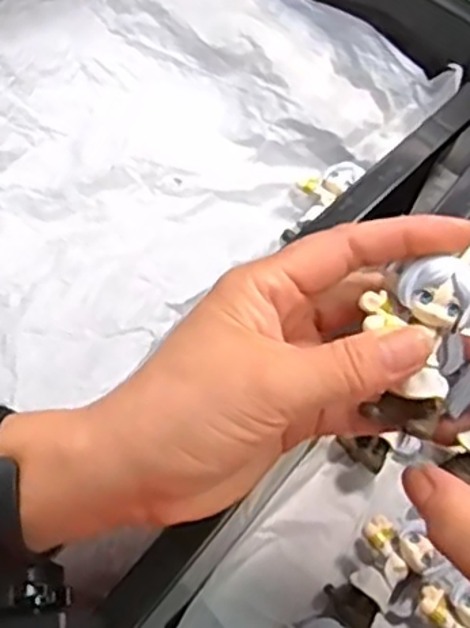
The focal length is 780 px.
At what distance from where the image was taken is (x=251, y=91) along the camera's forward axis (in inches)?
18.90

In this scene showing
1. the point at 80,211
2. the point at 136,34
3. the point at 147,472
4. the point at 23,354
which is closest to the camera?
the point at 147,472

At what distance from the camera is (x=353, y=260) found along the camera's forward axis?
0.26 metres

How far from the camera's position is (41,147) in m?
0.46

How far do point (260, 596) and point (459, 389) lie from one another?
154 millimetres

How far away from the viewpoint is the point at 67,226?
0.44m

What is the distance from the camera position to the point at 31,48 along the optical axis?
472 mm

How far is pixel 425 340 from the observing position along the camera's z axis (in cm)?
25.3

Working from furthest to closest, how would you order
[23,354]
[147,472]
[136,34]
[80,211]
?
[136,34] → [80,211] → [23,354] → [147,472]

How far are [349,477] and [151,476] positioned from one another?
0.19 meters

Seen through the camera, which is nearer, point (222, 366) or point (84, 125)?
point (222, 366)

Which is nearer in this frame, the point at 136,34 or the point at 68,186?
the point at 68,186

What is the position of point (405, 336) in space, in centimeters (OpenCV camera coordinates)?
(5.4, 0.7, 25.3)

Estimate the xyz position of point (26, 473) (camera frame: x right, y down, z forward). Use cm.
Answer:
(-6.3, 4.8, 23.5)

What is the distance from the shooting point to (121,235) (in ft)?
1.43

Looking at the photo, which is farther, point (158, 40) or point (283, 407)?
point (158, 40)

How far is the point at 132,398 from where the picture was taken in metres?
0.24

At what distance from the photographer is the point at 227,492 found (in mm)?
262

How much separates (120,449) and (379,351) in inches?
3.40

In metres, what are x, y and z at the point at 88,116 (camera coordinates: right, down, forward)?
(-0.089, -0.120, 0.466)

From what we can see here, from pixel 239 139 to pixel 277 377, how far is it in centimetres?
26.9

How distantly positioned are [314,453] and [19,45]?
30.0 centimetres
